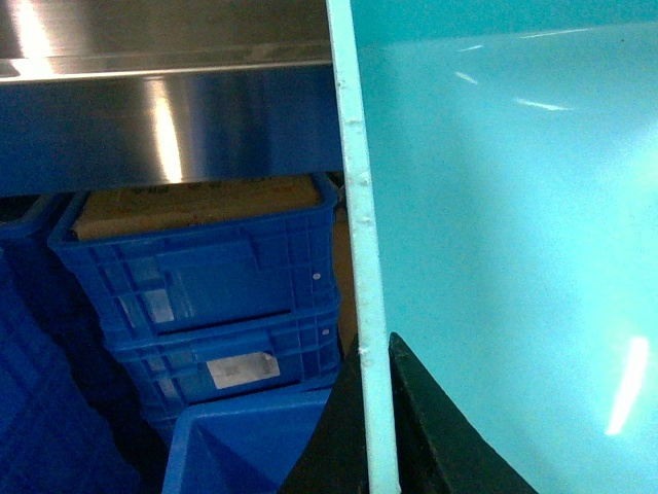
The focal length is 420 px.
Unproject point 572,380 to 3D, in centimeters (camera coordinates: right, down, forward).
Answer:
(8.9, 4.8, 15.7)

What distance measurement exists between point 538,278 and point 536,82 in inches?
3.37

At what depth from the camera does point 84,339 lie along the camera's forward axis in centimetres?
58.1

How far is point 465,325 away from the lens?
160mm

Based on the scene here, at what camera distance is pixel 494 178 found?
172mm

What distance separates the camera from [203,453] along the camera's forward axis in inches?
17.75

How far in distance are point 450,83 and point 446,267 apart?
0.079m

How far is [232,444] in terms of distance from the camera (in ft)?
1.510

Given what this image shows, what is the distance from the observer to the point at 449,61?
0.585 feet

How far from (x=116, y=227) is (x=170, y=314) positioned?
0.124 m

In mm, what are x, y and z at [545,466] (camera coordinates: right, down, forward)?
(74, 76, 148)

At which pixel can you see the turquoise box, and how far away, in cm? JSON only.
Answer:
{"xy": [505, 258], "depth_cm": 16.7}

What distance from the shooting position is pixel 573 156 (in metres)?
0.176

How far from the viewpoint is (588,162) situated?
176 millimetres

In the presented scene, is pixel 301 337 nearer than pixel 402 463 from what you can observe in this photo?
No

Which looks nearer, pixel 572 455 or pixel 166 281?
pixel 572 455

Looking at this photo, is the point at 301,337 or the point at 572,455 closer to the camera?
the point at 572,455

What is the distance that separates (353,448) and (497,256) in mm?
122
